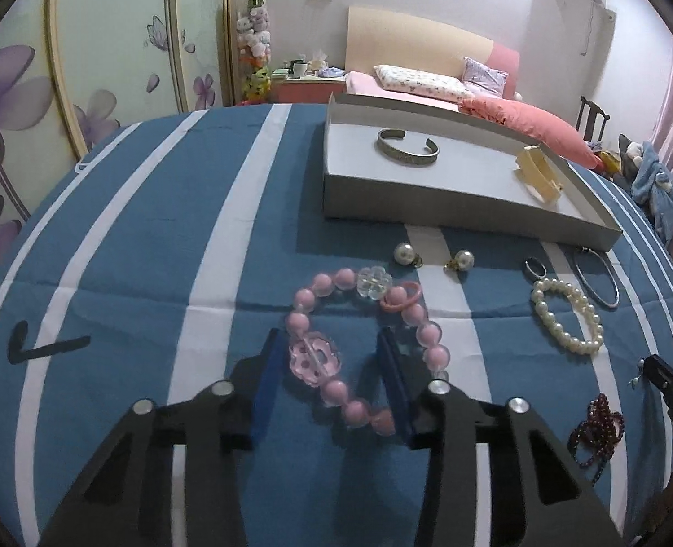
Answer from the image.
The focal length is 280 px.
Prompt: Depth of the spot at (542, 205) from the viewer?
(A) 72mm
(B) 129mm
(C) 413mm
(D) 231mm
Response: (D)

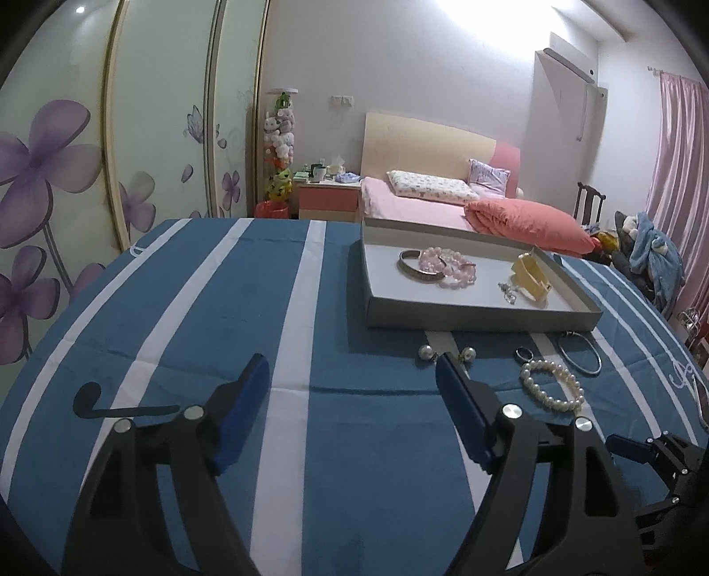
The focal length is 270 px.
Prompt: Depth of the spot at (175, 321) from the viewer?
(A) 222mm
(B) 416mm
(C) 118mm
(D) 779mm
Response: (A)

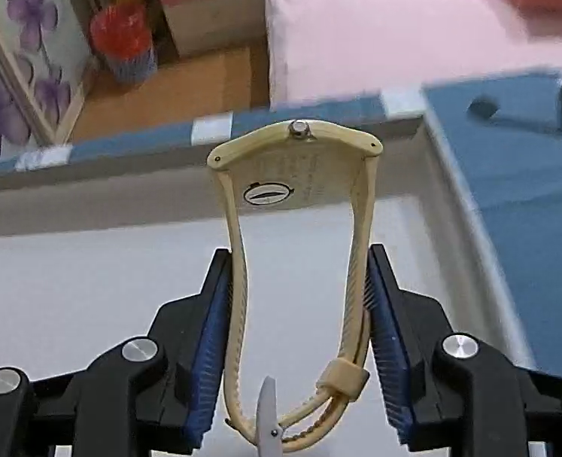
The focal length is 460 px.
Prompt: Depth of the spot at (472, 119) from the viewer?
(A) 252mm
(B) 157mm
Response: (A)

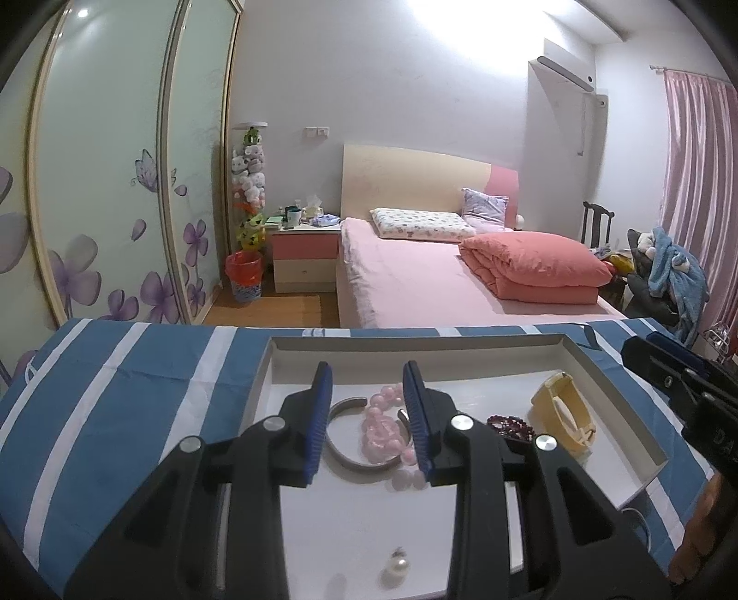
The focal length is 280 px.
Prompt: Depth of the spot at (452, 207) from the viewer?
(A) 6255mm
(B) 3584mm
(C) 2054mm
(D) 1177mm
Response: (C)

